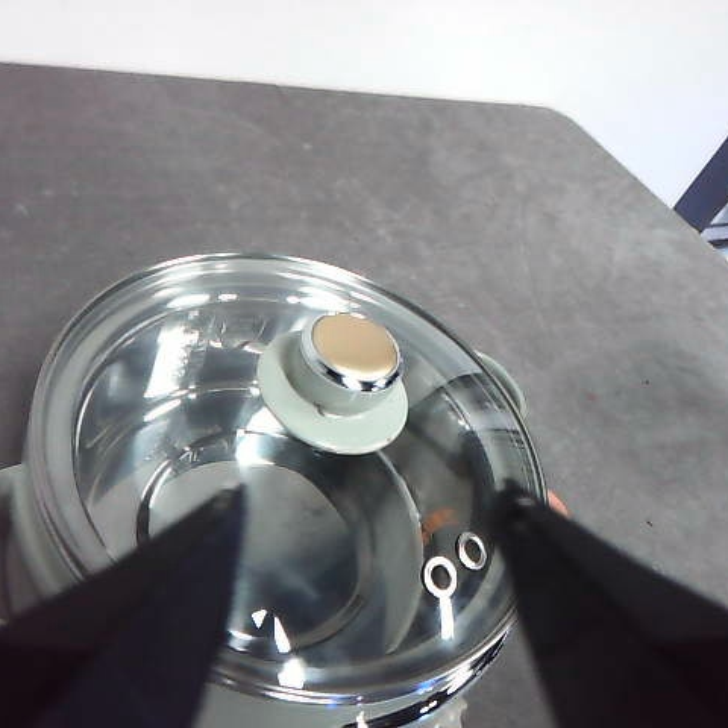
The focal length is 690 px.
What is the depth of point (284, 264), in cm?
38.8
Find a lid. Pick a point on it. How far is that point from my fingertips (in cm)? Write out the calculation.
Where the fingertips would meet: at (371, 503), depth ≈ 13.3 cm
Lid: at (281, 378), depth ≈ 29.4 cm
Ahead = object depth - fingertip depth = 29.4 - 13.3 = 16.1 cm
Right of the fingertips ≈ -3.9 cm
Down from the fingertips ≈ -2.1 cm
Distance = √(ahead² + right² + down²) = √(16.1² + (-3.9)² + (-2.1)²) = 16.7 cm
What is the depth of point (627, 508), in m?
0.561
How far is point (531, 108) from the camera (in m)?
1.090
